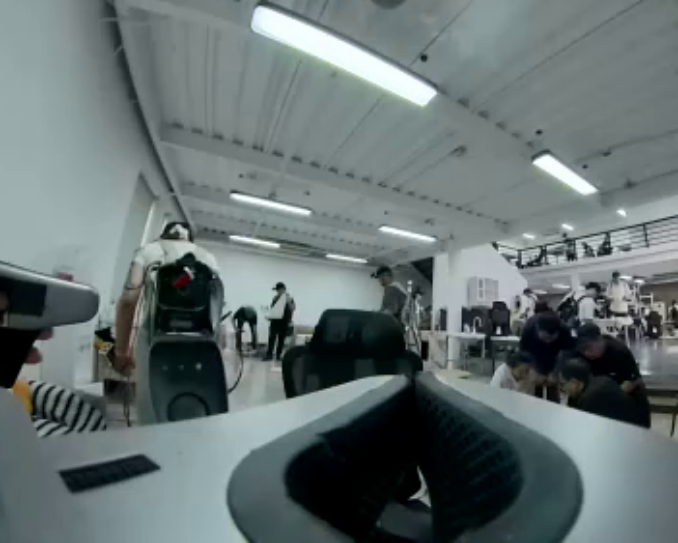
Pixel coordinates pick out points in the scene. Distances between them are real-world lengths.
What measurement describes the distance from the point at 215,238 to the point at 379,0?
549.6 cm

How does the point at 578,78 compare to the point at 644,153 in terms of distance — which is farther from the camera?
the point at 644,153

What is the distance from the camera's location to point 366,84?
216.0cm

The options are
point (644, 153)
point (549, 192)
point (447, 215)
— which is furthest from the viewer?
point (447, 215)

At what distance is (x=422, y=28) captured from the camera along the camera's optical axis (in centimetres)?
150.0

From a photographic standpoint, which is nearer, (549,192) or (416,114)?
(416,114)

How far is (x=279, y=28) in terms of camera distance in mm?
1333

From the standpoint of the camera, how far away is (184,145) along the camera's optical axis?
10.729ft

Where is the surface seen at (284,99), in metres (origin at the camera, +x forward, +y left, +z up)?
(2.532, 0.574, 1.587)

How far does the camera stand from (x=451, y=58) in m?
1.701

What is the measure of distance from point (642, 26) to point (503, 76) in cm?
112.1

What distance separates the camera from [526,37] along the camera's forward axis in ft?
4.344

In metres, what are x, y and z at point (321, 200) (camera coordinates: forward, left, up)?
(4.992, 0.320, 1.211)

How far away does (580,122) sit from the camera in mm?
1949

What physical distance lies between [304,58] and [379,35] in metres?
0.652

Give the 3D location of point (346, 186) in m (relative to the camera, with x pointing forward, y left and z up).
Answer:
(3.996, -0.083, 1.175)

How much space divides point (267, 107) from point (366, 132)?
1.037 m

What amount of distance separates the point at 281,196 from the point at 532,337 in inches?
171.45

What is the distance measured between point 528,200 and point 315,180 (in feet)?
10.720

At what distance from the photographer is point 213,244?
583.3cm

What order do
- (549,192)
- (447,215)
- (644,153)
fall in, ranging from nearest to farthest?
(644,153) → (549,192) → (447,215)

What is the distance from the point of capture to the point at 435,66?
181.8 centimetres

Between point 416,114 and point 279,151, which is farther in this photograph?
point 279,151
